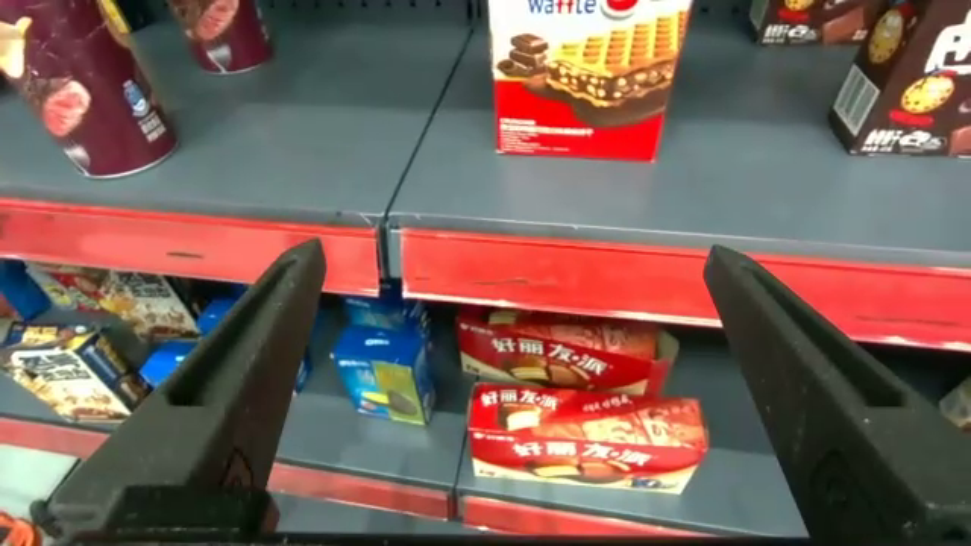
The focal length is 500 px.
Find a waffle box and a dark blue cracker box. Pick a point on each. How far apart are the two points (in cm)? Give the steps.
Waffle box: at (584, 52), depth ≈ 27.4 cm
Dark blue cracker box: at (380, 355), depth ≈ 57.8 cm
Offset across the image ≈ 28.1 cm
Depth offset = 57.8 - 27.4 = 30.4 cm
Total distance = √(offset across the image² + depth offset²) = √(28.1² + 30.4²) = 41.4 cm
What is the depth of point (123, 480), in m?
0.062
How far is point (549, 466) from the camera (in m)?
0.554
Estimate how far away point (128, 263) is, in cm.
32.3
